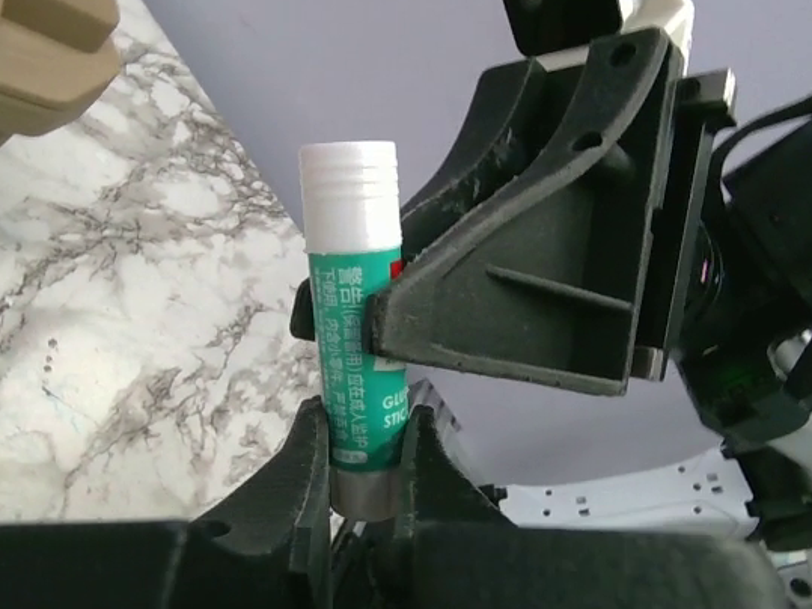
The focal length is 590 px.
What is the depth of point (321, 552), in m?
0.089
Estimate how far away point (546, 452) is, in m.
0.818
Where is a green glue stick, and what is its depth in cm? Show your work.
Position in the image: (348, 178)
Edges: (347, 142), (369, 521)
Size in pixels = √((369 − 347)² + (521 − 142)²) = 380 px
Actual size ≈ 7.9 cm
Distance = focal length × actual size / size in pixels = 590 × 7.9 / 380 = 12.3 cm
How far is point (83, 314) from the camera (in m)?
0.426
